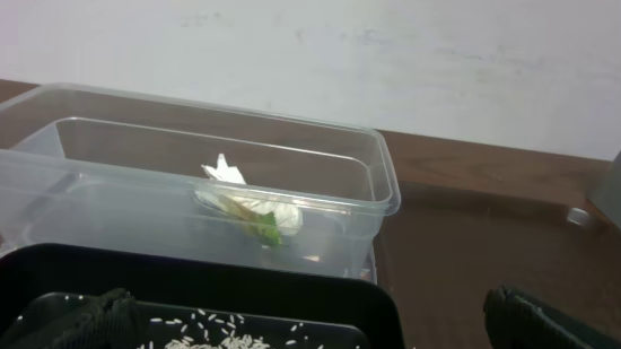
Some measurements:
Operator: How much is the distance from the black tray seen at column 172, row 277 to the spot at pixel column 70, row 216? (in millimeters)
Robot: 89 mm
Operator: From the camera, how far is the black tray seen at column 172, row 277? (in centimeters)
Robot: 26.4 cm
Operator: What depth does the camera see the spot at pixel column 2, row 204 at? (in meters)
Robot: 0.268 m
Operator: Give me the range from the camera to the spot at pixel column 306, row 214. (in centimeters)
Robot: 25.4 cm
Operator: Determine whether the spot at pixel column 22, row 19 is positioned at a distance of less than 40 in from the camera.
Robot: yes
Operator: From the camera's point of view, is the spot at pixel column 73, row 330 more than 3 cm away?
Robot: yes
